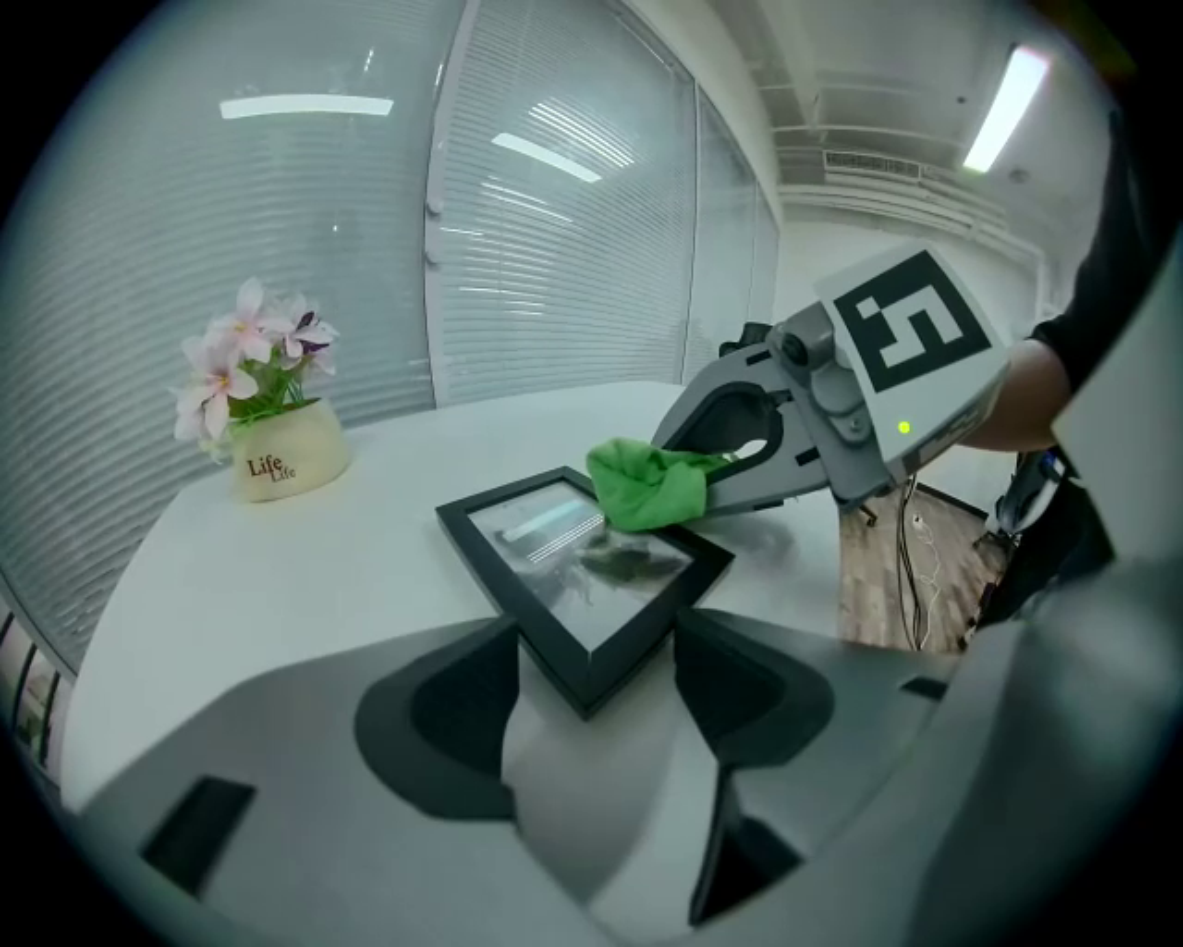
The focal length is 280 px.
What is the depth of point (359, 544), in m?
0.147
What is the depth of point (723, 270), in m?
1.164
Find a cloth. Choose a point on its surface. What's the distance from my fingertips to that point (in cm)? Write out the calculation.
Where the fingertips would meet: at (611, 602), depth ≈ 11.0 cm
Cloth: at (646, 485), depth ≈ 15.8 cm
Ahead = object depth − fingertip depth = 15.8 − 11.0 = 4.8 cm
Right of the fingertips ≈ 2.2 cm
Down from the fingertips ≈ -4.7 cm
Distance = √(ahead² + right² + down²) = √(4.8² + 2.2² + (-4.7)²) = 7.1 cm
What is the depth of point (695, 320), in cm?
111.4
